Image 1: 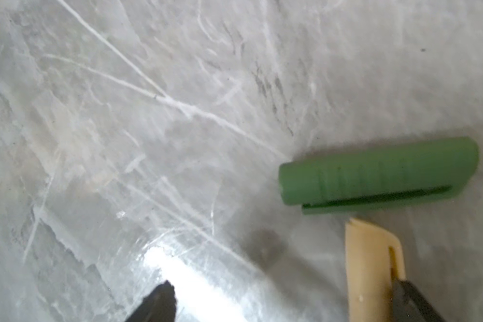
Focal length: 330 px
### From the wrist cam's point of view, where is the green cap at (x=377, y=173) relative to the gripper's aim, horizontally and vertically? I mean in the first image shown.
Needs 3.0 cm right and 2.9 cm up to point at the green cap at (x=377, y=173).

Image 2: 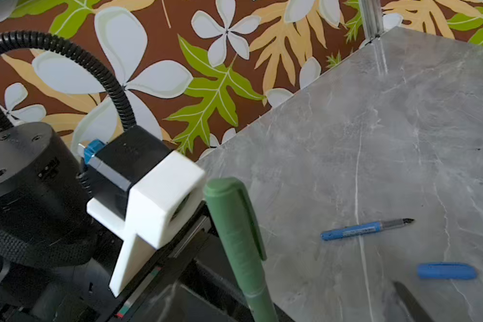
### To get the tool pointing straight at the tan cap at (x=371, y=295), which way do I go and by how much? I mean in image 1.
2.8 cm right and 0.1 cm up.

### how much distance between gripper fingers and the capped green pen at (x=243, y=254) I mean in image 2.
The capped green pen at (x=243, y=254) is 4.4 cm away.

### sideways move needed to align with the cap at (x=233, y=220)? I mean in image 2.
That's 1.6 cm left.

